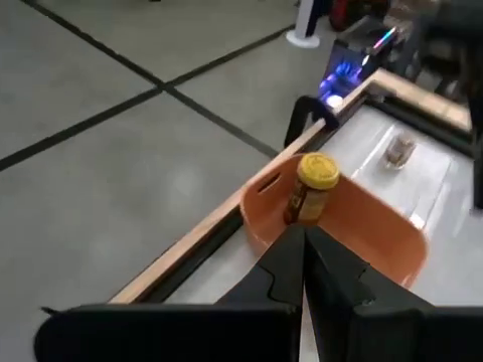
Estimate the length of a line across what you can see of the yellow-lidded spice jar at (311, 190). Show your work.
True span ≈ 4.1 cm
Opposite edges: (295, 186), (328, 195)
Apparent span = √((328 - 295)² + (195 - 186)²) = 34 px
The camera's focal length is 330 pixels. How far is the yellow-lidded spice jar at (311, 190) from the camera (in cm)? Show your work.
Depth = focal length · true span / apparent span = 330 · 4.1 / 34 = 39.8 cm
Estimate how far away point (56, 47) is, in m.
2.156
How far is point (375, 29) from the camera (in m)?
1.827
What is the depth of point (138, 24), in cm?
252.8
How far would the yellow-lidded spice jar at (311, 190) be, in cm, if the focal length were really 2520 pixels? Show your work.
Depth = focal length · true span / apparent span = 2520 · 4.1 / 34 = 303.9 cm
